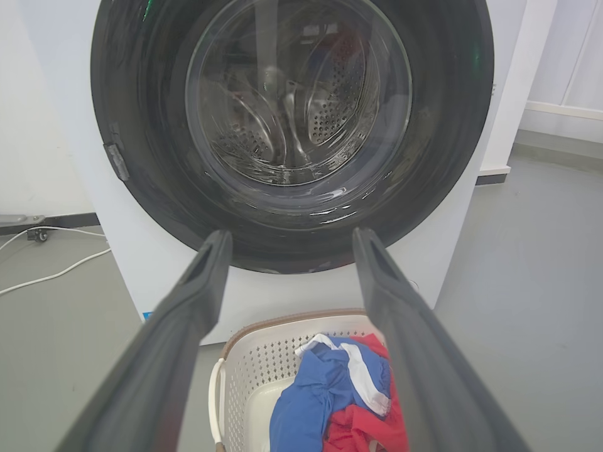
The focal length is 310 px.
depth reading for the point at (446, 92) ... 39.3 cm
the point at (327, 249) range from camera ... 49.7 cm
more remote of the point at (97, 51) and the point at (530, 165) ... the point at (530, 165)
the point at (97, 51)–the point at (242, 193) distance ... 24.8 cm
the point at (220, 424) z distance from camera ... 40.8 cm
